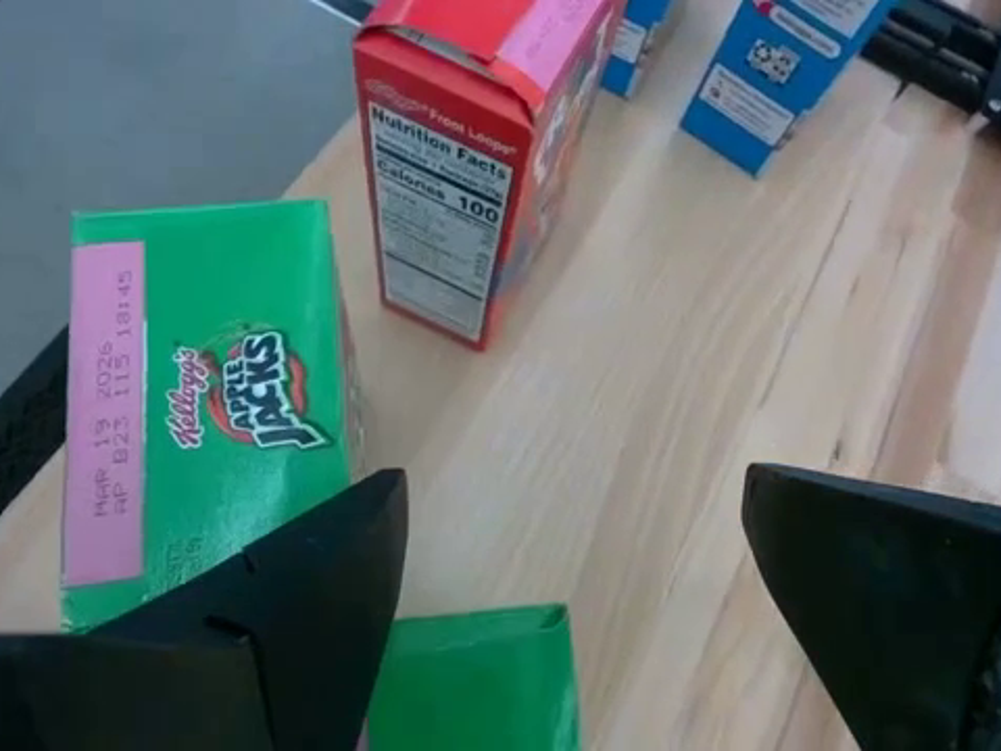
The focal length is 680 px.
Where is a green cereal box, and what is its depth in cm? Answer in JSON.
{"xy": [213, 397], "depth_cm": 10.6}
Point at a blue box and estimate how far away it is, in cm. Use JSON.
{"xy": [630, 55], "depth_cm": 27.2}
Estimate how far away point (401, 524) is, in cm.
10.7
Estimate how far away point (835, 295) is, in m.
0.456
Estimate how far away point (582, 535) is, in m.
0.228
